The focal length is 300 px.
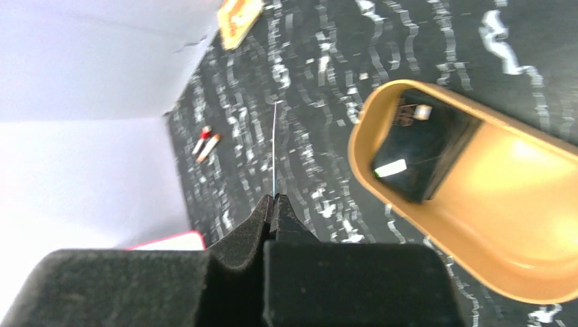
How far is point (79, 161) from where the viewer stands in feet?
2.534

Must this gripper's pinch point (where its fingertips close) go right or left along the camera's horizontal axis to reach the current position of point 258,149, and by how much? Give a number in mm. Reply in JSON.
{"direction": "left", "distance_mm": 44}

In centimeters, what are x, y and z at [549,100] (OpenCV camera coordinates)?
(17.7, -4.5, 19.9)

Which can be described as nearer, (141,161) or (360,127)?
(360,127)

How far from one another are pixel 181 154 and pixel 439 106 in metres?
0.725

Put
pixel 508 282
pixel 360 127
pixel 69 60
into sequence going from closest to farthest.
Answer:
pixel 508 282
pixel 360 127
pixel 69 60

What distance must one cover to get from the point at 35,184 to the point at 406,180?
2.779 feet

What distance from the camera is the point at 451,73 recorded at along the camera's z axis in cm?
24.6

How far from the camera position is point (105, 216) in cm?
76.9

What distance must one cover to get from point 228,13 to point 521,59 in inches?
17.41

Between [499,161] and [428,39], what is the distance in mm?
119

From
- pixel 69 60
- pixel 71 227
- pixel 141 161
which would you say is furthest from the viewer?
pixel 141 161

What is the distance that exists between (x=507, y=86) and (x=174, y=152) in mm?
823

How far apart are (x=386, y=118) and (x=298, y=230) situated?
209 mm

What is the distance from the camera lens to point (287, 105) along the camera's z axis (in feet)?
1.393

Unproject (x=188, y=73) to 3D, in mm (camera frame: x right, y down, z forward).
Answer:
(-241, -223, 703)

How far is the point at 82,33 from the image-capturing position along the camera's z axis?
51.9 centimetres

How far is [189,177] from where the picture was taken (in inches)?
31.13

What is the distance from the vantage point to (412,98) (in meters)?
0.244

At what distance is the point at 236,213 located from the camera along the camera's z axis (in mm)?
604

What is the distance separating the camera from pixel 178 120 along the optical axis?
2.642 feet

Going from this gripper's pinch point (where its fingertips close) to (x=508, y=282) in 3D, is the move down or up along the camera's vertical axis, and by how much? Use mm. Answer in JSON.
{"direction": "down", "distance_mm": 63}

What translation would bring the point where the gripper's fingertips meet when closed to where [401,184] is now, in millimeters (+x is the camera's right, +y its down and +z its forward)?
(108, -1, 115)

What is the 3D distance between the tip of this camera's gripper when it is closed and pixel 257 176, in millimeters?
368

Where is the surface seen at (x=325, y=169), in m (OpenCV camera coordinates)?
(0.046, 0.004, 0.380)

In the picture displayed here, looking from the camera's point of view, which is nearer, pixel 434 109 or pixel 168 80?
pixel 434 109

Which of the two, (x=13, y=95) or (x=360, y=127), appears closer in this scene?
(x=360, y=127)
